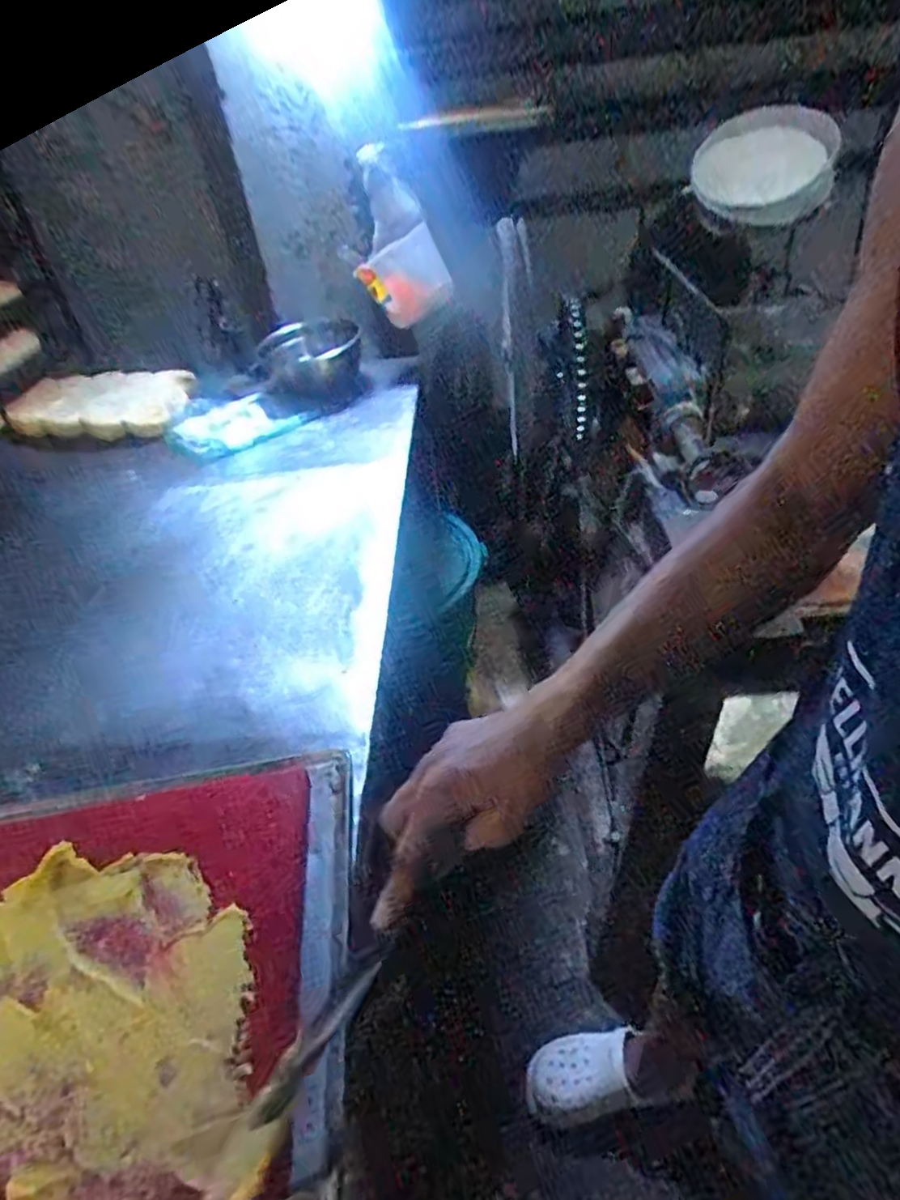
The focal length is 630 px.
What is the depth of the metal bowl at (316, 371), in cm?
121.9
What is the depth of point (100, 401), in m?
1.169
